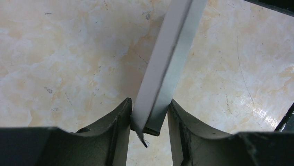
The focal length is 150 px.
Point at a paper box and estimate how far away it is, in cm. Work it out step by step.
Pixel: (167, 62)
Edge pixels: (149, 61), (181, 72)
Span in the image = √((181 - 149)² + (72 - 61)²) = 34 px
Actual span ≈ 2.9 cm
Distance from the camera = focal length · actual span / span in the image = 150 · 2.9 / 34 = 12.8 cm
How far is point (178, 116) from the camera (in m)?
0.10
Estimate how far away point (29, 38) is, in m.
0.17
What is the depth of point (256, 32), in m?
0.22
